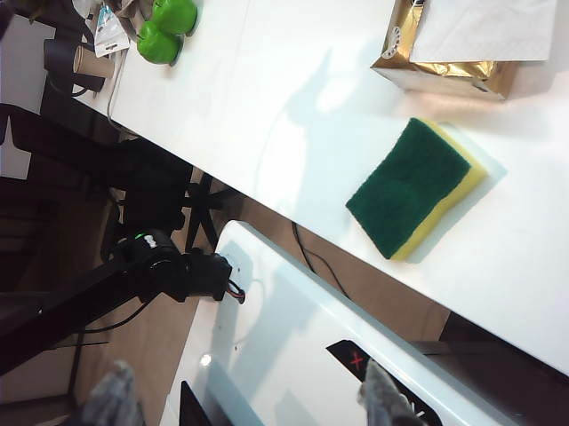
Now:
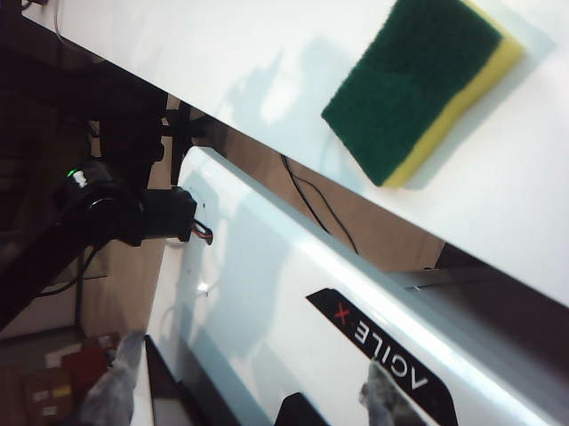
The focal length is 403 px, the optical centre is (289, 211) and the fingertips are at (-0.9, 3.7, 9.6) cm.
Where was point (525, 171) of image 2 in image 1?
[492, 254]
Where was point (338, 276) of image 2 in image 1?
[355, 331]
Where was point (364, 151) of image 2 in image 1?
[376, 233]
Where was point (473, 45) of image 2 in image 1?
[452, 168]
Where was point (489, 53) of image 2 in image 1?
[463, 173]
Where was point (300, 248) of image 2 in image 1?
[324, 307]
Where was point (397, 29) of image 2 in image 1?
[401, 153]
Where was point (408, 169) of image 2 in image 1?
[409, 248]
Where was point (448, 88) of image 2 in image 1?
[436, 194]
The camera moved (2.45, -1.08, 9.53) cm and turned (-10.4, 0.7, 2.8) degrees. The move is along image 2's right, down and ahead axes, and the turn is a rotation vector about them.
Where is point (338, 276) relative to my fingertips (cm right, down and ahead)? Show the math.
Same point in image 1: (355, 331)
Lens distortion: small
With the camera's turn undone = (355, 331) rotated by (10.4, -0.7, -2.8) degrees = (352, 251)
Shift in y = 251 - 276 = -25 px
Pixels from centre = 251 - 211 = 40 px
Depth = (focal length · move down - pixels from centre · move ahead) / shift = (403 · (-1.08) - 40 · 9.53) / (-25) = (-435.24 - 381.2) / (-25) = -816.44 / (-25) = 32.7 cm
Right of the camera = (x - centre x) · depth / focal length = (338 - 289) · 32.7 / 403 = 4.0 cm
Down from the camera = (y - centre y) · depth / focal length = (276 - 211) · 32.7 / 403 = 5.3 cm
Offset = (right, down, depth) - fingertips = (4.0, 5.3, 32.7) - (-0.9, 3.7, 9.6) = (4.9, 1.6, 23.1) cm
If I closed now, would that point be between the fingertips? no
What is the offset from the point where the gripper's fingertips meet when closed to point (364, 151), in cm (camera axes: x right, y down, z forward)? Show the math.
Same point in image 1: (376, 233)
Lens distortion: small
With the camera's turn undone = (376, 233) rotated by (10.4, -0.7, -2.8) degrees = (371, 155)
Shift in x = 371 - 364 = 7 px, too small to triangulate
Estimated depth ≈ 25.2 cm
Right of the camera = (x - centre x) · depth / focal length = (364 - 289) · 25.2 / 403 = 4.7 cm
Down from the camera = (y - centre y) · depth / focal length = (151 - 211) · 25.2 / 403 = -3.8 cm
Offset = (right, down, depth) - fingertips = (4.7, -3.8, 25.2) - (-0.9, 3.7, 9.6) = (5.6, -7.5, 15.6) cm
If I closed now, would that point be between the fingertips? no
